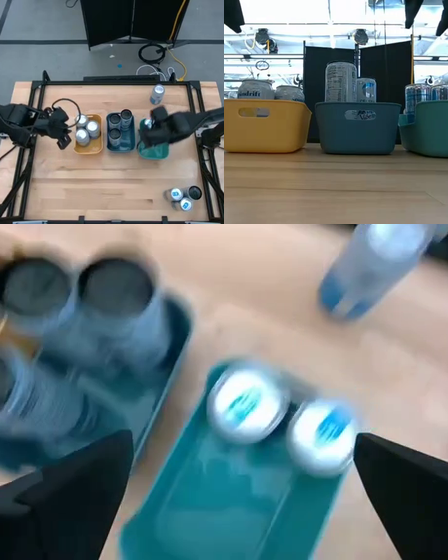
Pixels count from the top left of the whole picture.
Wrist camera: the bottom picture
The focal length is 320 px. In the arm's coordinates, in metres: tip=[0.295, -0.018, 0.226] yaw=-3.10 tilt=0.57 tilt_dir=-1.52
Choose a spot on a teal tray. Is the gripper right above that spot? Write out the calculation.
Teal tray: at (193, 501)
Spot straight below the gripper: (227, 448)
Offset right in the image ≈ -0.034 m
Offset up in the image ≈ -0.053 m
Image right, in the arm's axes = (cos(yaw), sin(yaw)) = (cos(-3.10), sin(-3.10)) = (-0.999, -0.042)
Image up, in the arm's axes = (-sin(yaw), cos(yaw)) = (0.042, -0.999)
Move = offset right × image right + offset up × image up = -0.034 × (-0.999, -0.042) + (-0.053) × (0.042, -0.999) = (0.032, 0.054) m
Target = tip + move = (0.295, -0.018) + (0.032, 0.054) = (0.327, 0.036) m
Distance to move = √(0.032² + 0.054²) = 0.063 m
Lined up (within 0.02 m)? 0.063 ≥ 0.02, so no
